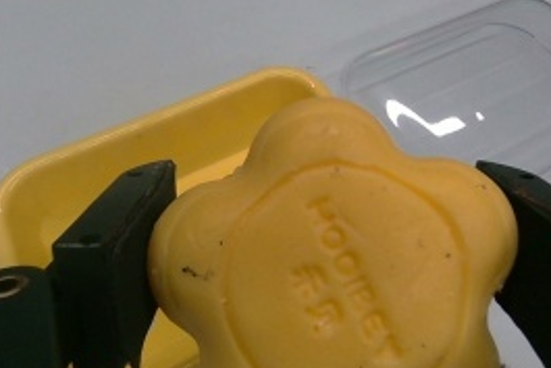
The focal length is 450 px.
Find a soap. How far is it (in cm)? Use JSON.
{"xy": [331, 256], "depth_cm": 6.5}
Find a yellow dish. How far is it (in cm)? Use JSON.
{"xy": [196, 134], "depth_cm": 17.8}
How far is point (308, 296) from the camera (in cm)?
6.5
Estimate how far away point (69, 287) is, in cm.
6.7
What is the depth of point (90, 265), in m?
0.066
